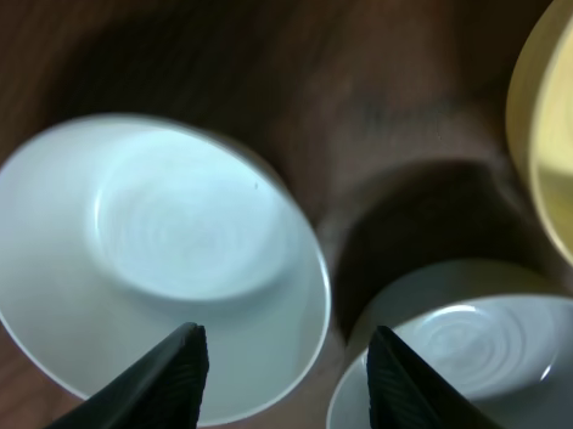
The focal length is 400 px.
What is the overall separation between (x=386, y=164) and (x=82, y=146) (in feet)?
0.378

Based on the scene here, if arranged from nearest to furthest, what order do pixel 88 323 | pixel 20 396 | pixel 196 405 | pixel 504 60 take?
pixel 196 405 < pixel 504 60 < pixel 88 323 < pixel 20 396

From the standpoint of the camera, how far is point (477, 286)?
0.131m

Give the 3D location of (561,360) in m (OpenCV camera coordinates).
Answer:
(0.122, 0.065, 0.175)

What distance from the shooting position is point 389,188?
15.8cm

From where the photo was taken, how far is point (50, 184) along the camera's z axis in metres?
0.145

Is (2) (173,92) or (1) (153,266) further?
(1) (153,266)

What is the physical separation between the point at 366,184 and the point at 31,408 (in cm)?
23.3

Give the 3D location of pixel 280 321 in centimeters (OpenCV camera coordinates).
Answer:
(-0.3, 4.6, 16.8)

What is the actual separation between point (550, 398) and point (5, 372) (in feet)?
0.919

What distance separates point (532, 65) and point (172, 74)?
0.392 feet

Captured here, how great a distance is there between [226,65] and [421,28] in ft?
0.229

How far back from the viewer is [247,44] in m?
0.142

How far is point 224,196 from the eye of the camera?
0.538 ft

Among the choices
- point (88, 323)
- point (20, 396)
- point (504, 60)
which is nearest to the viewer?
point (504, 60)

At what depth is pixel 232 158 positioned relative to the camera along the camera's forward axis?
6.18 inches

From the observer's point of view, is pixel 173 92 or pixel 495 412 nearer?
pixel 173 92

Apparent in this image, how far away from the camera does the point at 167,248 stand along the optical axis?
0.177 meters

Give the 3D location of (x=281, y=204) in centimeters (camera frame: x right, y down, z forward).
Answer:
(-0.2, -0.4, 16.3)

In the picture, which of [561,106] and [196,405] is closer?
[196,405]

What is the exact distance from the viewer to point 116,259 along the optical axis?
0.601 feet

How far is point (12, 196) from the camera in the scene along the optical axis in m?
0.134

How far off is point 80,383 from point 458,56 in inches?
7.64
